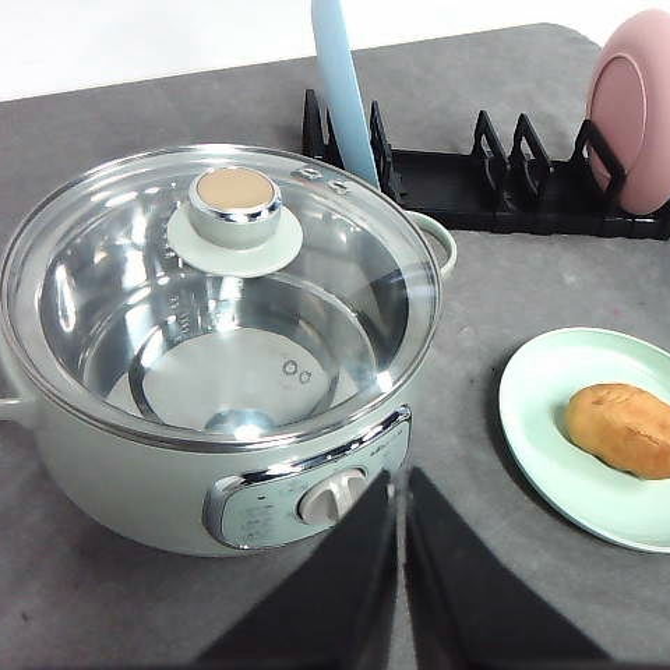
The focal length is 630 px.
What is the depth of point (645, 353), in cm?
56.1
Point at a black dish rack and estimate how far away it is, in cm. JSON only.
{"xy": [485, 189], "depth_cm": 69.8}
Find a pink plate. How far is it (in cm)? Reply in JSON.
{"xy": [644, 94], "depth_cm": 59.7}
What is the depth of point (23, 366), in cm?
30.4
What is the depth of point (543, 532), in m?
0.45
